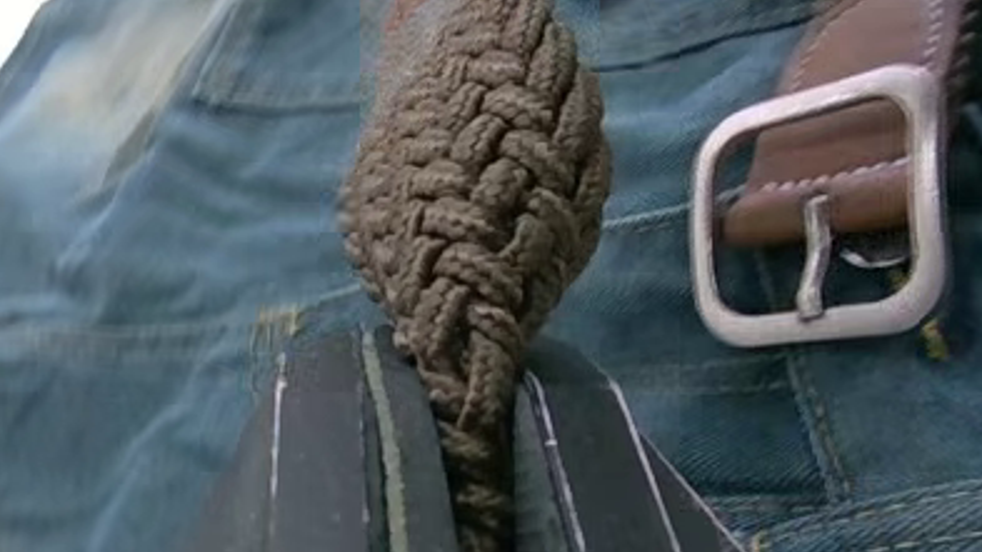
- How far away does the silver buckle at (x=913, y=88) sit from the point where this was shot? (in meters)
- about 0.160 meters
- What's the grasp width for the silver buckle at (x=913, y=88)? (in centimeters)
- about 4.4 centimeters
